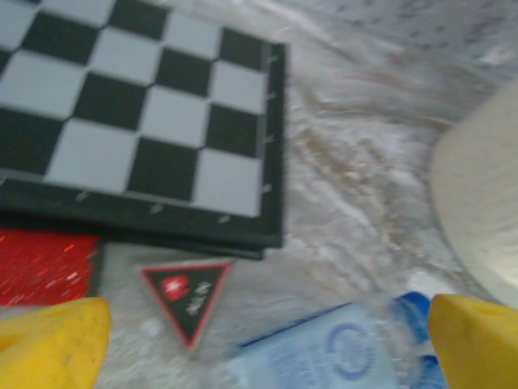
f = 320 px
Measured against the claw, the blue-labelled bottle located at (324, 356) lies right.
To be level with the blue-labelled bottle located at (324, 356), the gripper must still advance four centimetres.
